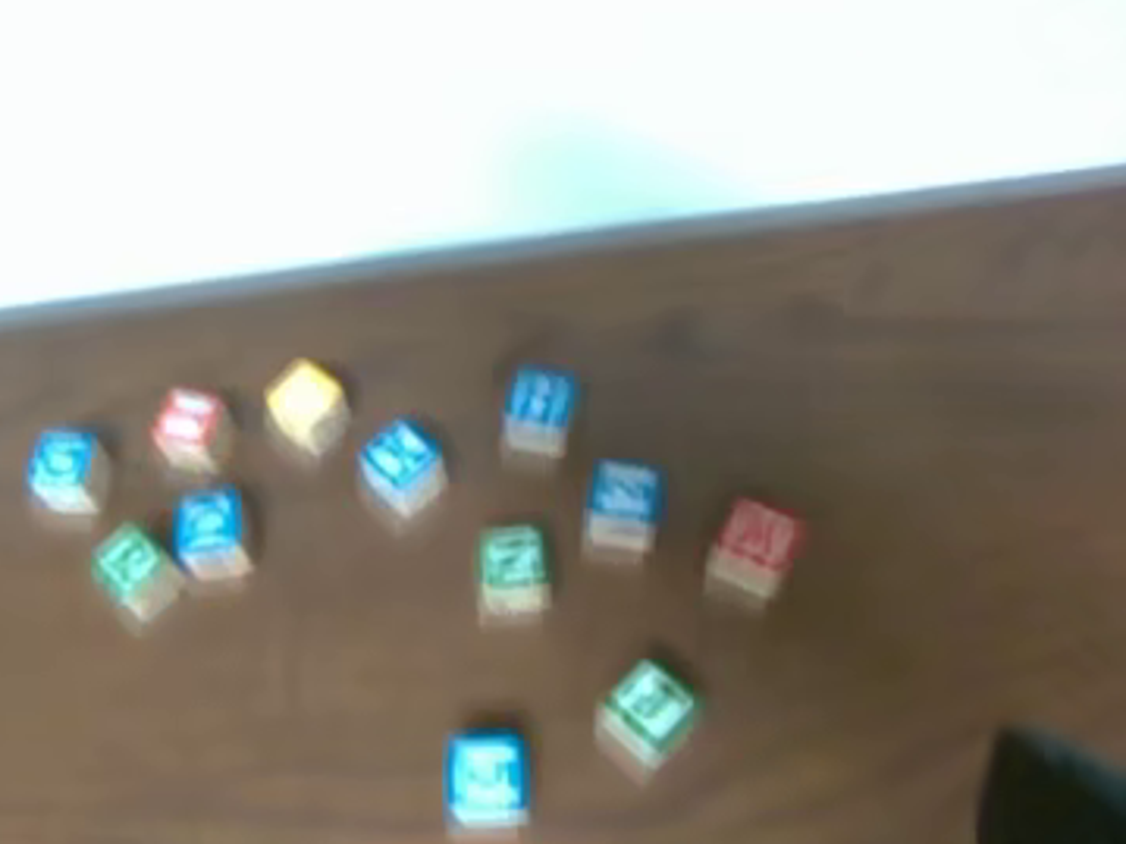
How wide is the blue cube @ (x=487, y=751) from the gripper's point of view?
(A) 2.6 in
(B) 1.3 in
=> (B)
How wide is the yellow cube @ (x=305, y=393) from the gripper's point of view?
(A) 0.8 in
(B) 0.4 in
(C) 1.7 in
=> (C)
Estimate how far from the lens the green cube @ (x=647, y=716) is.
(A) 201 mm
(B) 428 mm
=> (B)
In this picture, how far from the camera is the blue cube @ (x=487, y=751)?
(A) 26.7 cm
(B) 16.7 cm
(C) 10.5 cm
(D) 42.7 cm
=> (D)
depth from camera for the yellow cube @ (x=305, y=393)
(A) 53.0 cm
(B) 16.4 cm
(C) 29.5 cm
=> (A)
